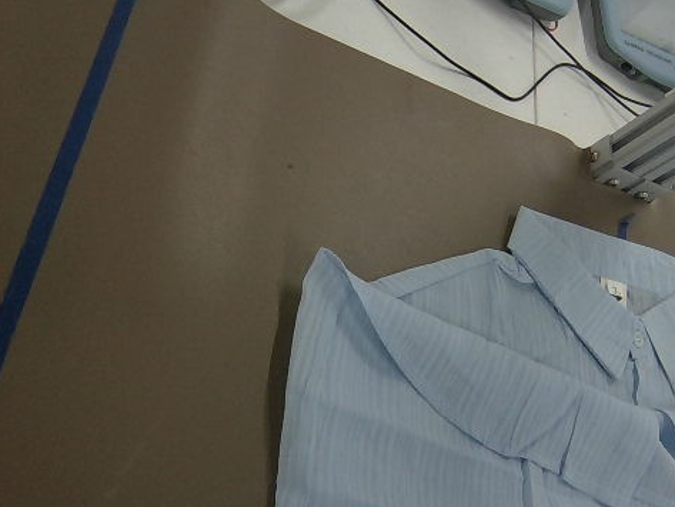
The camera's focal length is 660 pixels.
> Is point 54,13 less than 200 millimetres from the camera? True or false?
false
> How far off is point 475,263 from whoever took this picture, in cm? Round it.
about 45 centimetres
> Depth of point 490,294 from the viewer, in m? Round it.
about 0.44 metres
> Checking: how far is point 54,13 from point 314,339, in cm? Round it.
about 24 centimetres
